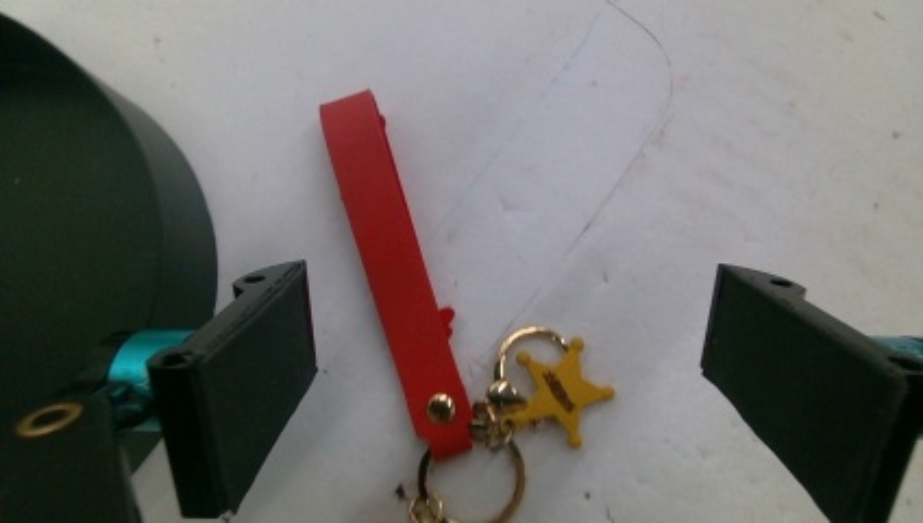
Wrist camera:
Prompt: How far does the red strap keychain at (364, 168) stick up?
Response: 1.5 cm

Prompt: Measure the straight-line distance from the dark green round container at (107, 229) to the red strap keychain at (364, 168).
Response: 8.2 cm

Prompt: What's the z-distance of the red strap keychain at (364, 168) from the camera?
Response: 13.5 cm

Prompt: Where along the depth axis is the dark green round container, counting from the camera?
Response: 14.3 cm

